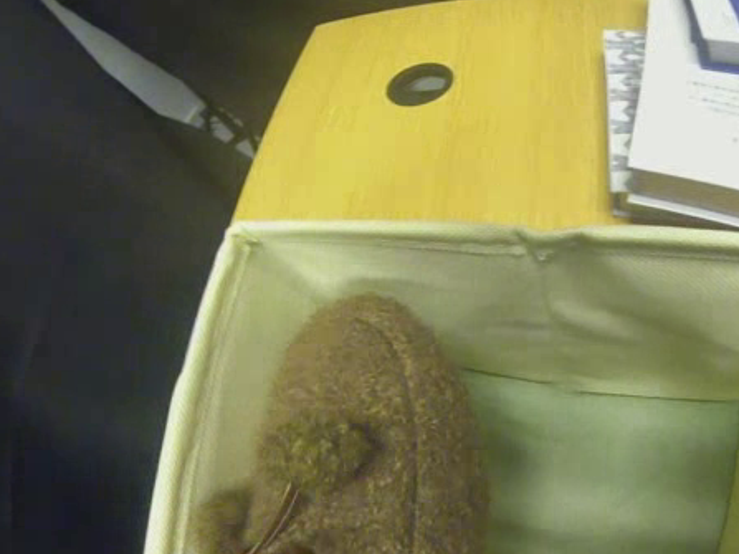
**Question:** Looking at this photo, what's the depth of the table located at (412, 146)? Roughly is fine.
**Answer:** 417 mm from the camera.

**Question:** I wonder if the spot at pixel (683, 262) is further away from the camera than the spot at pixel (123, 315). True or false?
**Answer:** false

**Question:** what depth is the brown fuzzy shoe located at (362, 483) at
Roughly is fine.
**Answer:** Roughly 125 mm from the viewpoint.

**Question:** How far is the brown fuzzy shoe located at (362, 483) from the table located at (412, 146)? Roughly is fine.
**Answer:** roughly 343 mm

**Question:** How far is the spot at pixel (237, 343) from the spot at pixel (339, 152)? Roughly is fine.
**Answer:** About 322 mm apart.

**Question:** Give me the range from the camera to the spot at pixel (237, 343). Roughly is fine.
**Answer:** I'd estimate 164 mm.

